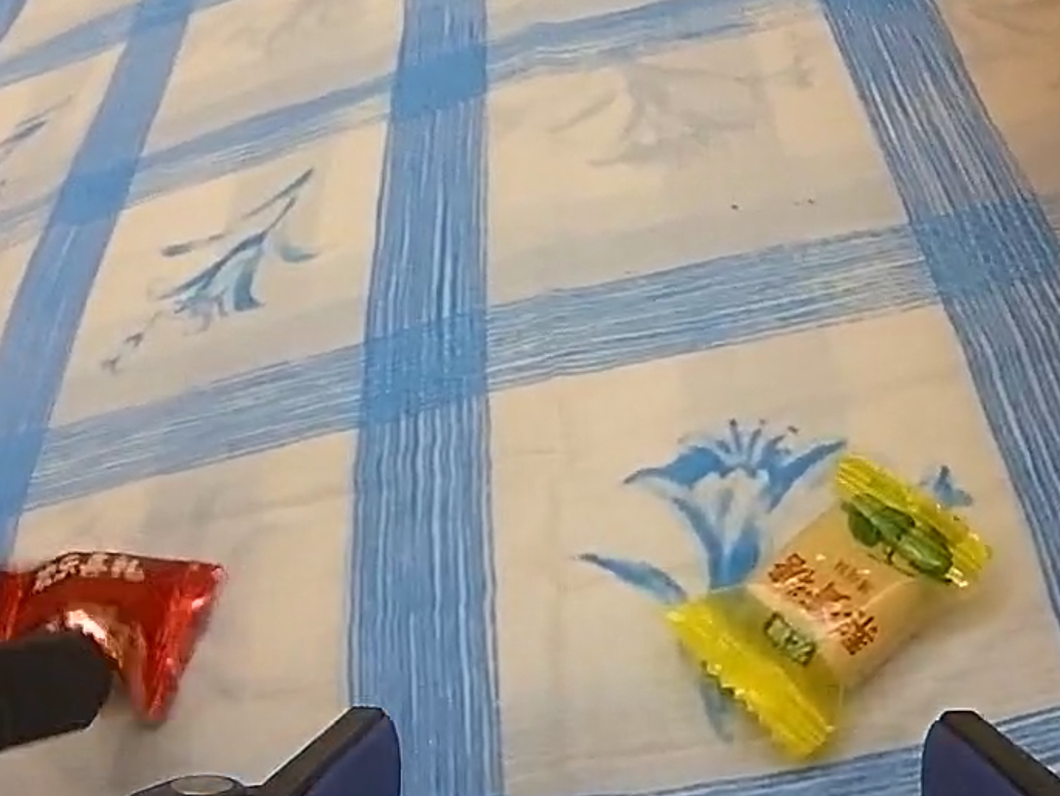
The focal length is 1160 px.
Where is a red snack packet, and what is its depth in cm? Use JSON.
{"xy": [141, 609], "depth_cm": 20.7}
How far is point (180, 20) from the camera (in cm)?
38.3
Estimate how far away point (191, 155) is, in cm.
32.0
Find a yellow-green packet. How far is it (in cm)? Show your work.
Location: (881, 559)
Edges: (731, 694), (930, 499)
Size in the image = √((930 - 731)² + (694 - 499)²) = 279 px
Actual size ≈ 4.5 cm
Distance = focal length · actual size / size in the image = 1160 · 4.5 / 279 = 18.7 cm
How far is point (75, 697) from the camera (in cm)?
18.3
